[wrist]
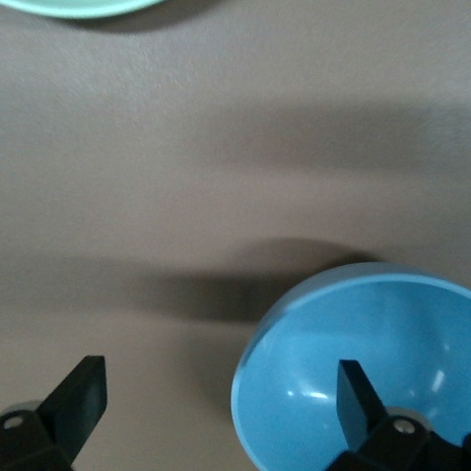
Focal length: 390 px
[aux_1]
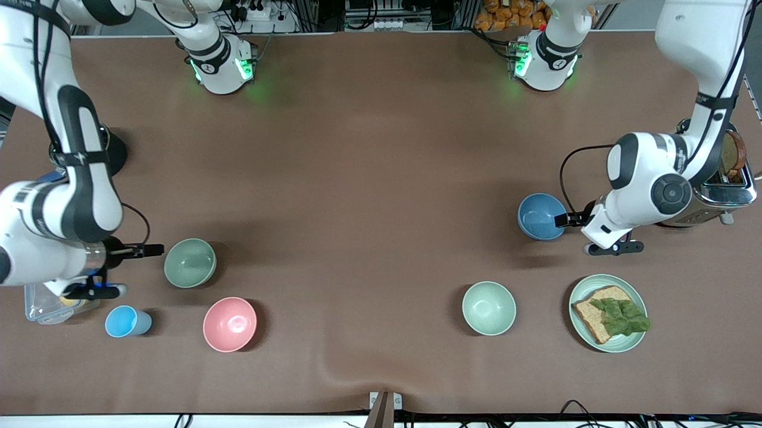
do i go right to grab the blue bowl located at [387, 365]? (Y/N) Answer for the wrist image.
Y.
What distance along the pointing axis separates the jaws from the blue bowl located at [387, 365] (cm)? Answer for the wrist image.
4.9 cm.
